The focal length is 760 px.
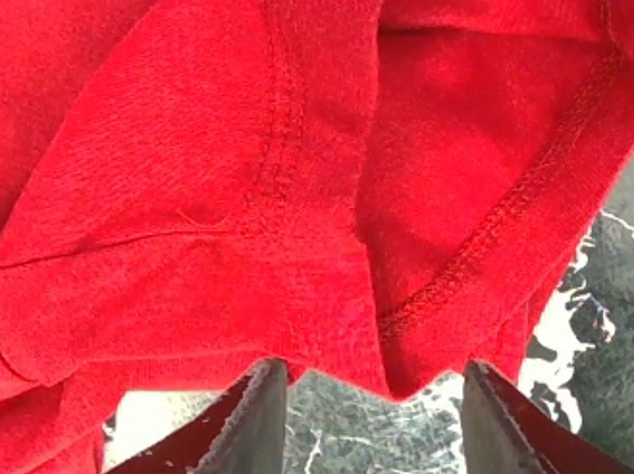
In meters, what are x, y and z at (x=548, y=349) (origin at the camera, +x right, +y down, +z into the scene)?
(0.080, 0.039, 0.254)

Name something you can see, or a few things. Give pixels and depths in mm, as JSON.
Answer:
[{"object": "sleeve hem", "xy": [507, 214], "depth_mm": 215}]

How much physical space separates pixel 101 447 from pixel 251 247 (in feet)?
0.354

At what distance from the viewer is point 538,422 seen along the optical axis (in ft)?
0.342

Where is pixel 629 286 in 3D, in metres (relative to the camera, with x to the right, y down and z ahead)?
(0.106, 0.017, 0.249)

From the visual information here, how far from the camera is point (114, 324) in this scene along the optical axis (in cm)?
18.5

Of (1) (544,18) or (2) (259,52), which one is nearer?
(2) (259,52)

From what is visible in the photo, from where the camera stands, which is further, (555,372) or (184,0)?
(555,372)

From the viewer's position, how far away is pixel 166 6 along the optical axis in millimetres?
169

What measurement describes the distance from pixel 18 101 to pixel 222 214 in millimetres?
78

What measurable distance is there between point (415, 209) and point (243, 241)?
1.99 inches

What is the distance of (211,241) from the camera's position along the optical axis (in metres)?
0.186

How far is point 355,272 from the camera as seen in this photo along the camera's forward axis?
0.187m

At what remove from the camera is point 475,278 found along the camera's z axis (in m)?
0.210

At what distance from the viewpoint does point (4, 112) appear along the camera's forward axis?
0.720ft

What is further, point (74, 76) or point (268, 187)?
point (74, 76)

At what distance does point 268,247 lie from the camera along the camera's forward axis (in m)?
0.184

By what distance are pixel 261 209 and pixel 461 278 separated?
0.064 meters
